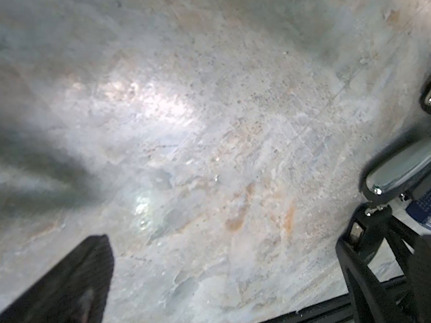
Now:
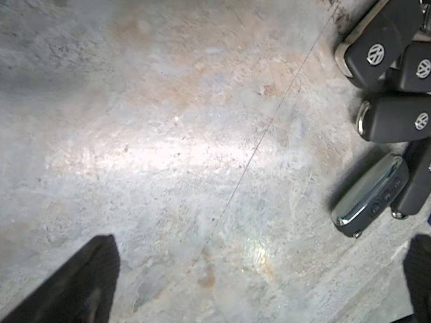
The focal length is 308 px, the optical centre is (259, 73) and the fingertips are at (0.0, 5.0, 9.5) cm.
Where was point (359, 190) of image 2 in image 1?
[398, 163]
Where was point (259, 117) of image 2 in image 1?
[369, 45]
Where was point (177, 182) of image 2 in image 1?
[267, 90]
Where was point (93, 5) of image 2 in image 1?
out of view
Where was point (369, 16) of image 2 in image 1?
out of view
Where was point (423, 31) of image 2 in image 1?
out of view
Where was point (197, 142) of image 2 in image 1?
[309, 47]
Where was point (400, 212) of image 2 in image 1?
[407, 194]
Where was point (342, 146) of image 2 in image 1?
[401, 112]
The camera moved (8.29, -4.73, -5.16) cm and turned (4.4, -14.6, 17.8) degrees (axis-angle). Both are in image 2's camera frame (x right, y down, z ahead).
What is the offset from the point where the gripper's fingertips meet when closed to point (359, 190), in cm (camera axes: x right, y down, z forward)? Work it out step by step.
In image 1: (398, 163)
Lens distortion: small
With the camera's turn undone = (398, 163) rotated by (-4.4, 14.6, -17.8) degrees = (543, 137)
Shift in x = 543 − 359 = 184 px
Pixels from centre = 543 − 259 = 284 px
Depth = (focal length × move right − pixels from centre × move ahead) / shift = (308 × 8.29 − 284 × (-5.16)) / 184 = (2553.32 − (-1465.44)) / 184 = 4018.76 / 184 = 21.8 cm
Right of the camera ≈ 7.1 cm
Down from the camera ≈ 7.7 cm
Offset = (right, down, depth) − fingertips = (7.1, 7.7, 21.8) − (0.0, 5.0, 9.5) = (7.1, 2.7, 12.3) cm
Between the fingers? no
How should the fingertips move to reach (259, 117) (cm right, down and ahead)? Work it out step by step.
In image 1: (369, 45)
Lens distortion: small
With the camera's turn undone = (369, 45) rotated by (-4.4, 14.6, -17.8) degrees = (453, 17)
Shift in x = 453 − 259 = 194 px
Pixels from centre = 453 − 259 = 194 px
Depth = (focal length × move right − pixels from centre × move ahead) / shift = (308 × 8.29 − 194 × (-5.16)) / 194 = (2553.32 − (-1001.04)) / 194 = 3554.36 / 194 = 18.3 cm
Right of the camera ≈ 0.0 cm
Down from the camera ≈ 2.4 cm
Offset = (right, down, depth) − fingertips = (0.0, 2.4, 18.3) − (0.0, 5.0, 9.5) = (0.0, -2.6, 8.8) cm
Between the fingers? no
